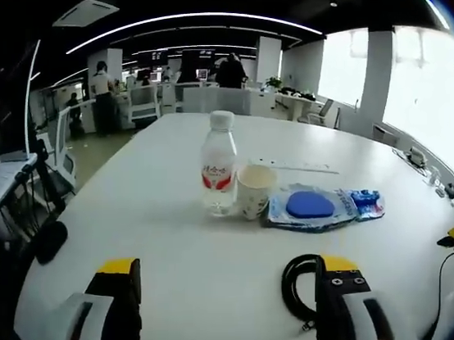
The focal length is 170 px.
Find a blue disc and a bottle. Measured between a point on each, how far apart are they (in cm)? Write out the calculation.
Blue disc: pixel (303, 205), depth ≈ 32.0 cm
Bottle: pixel (218, 151), depth ≈ 23.2 cm
Offset across the image ≈ 18.5 cm
Depth offset = 32.0 - 23.2 = 8.8 cm
Distance = √(offset across the image² + depth offset²) = √(18.5² + 8.8²) = 20.5 cm
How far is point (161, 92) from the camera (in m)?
4.233
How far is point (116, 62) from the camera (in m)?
2.741
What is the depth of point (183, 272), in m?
0.210
